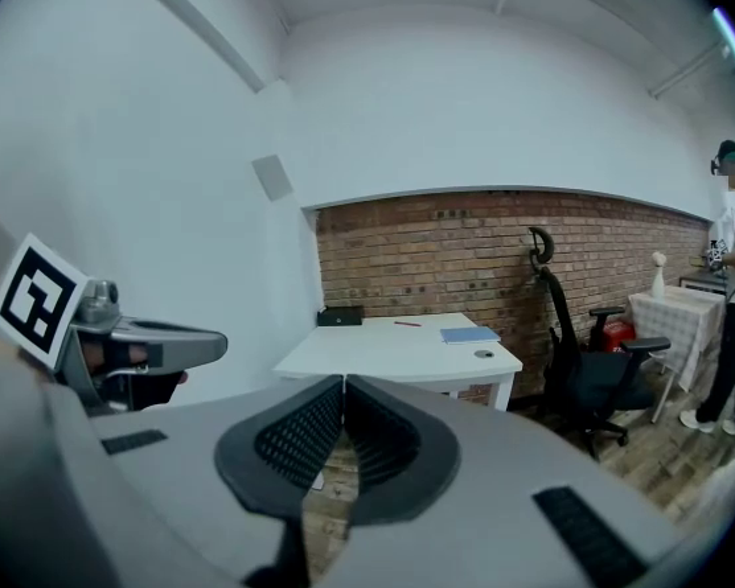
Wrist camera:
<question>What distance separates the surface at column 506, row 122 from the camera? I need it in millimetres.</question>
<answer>774 mm</answer>
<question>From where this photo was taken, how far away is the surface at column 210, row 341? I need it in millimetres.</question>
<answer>136 mm</answer>
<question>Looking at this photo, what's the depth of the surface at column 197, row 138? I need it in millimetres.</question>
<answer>443 mm</answer>
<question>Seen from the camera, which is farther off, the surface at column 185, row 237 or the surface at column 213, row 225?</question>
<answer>The surface at column 213, row 225</answer>
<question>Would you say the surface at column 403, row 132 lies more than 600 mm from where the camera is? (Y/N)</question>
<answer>Y</answer>
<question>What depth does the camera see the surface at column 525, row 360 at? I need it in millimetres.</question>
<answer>1113 mm</answer>
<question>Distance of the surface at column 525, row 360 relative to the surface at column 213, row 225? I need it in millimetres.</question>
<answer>1803 mm</answer>
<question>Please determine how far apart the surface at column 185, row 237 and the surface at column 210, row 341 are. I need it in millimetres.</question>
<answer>586 mm</answer>
